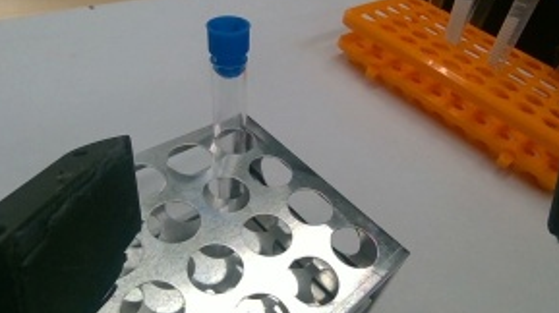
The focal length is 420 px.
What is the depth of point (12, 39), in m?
0.33
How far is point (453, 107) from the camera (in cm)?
35.9
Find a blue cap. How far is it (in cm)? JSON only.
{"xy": [227, 28], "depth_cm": 15.7}
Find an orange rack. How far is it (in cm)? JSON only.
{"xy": [511, 107], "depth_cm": 32.1}
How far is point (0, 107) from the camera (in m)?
0.27
